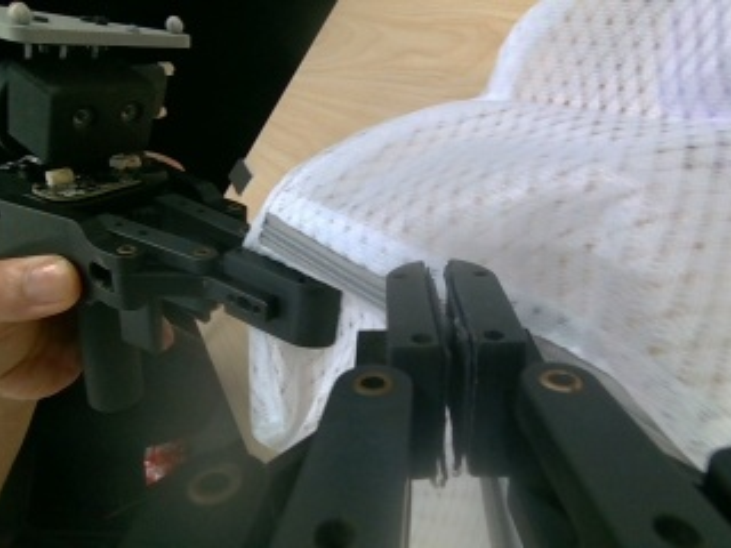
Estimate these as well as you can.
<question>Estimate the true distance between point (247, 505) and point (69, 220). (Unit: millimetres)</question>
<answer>Estimated: 105 mm.</answer>
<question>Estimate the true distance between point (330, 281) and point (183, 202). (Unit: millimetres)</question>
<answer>Estimated: 71 mm.</answer>
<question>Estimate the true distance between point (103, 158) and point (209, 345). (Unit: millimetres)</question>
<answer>Estimated: 251 mm.</answer>
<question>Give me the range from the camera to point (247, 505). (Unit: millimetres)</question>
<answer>Roughly 53 mm.</answer>
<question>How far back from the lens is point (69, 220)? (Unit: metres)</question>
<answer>Depth: 0.129 m.</answer>
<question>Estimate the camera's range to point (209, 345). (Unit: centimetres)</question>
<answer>I'd say 38.2 cm.</answer>
